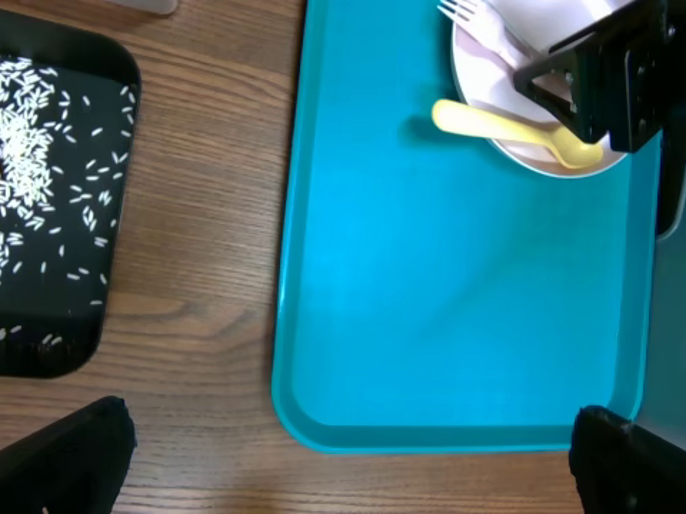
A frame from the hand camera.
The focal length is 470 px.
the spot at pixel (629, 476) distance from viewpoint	7.6 centimetres
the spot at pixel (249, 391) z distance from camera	31.0 centimetres
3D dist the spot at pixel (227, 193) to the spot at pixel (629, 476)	27.3 centimetres
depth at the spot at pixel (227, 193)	30.6 centimetres
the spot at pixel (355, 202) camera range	32.7 centimetres
